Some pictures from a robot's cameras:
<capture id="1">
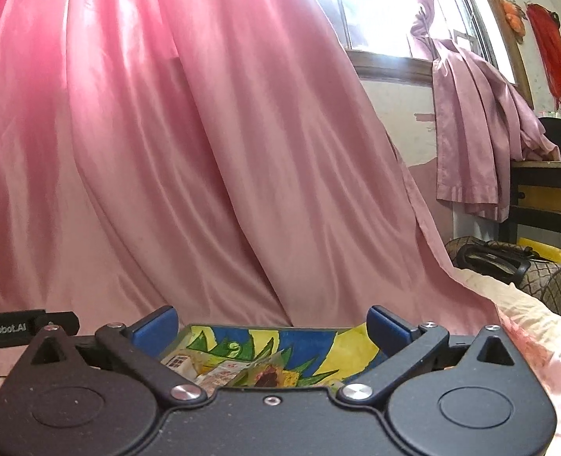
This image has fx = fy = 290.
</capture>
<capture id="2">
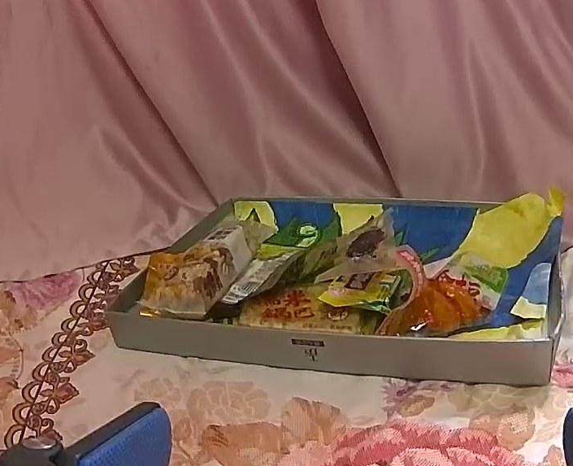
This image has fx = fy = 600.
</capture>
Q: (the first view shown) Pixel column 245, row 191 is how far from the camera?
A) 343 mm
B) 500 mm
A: B)
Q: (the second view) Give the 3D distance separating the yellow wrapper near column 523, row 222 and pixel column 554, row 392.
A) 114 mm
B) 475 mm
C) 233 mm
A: C)
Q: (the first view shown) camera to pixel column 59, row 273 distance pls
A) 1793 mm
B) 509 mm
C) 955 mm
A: B)
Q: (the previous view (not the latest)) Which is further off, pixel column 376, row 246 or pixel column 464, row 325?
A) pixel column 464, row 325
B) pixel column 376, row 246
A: B)
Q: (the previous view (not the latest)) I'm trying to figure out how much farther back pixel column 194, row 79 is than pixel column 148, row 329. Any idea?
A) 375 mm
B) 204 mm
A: A)
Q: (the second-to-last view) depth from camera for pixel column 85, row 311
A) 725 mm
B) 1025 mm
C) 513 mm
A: C)
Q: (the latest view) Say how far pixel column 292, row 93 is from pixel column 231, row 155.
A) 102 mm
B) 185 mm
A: A)
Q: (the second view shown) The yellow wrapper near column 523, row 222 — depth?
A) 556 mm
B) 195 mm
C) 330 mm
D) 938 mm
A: A)
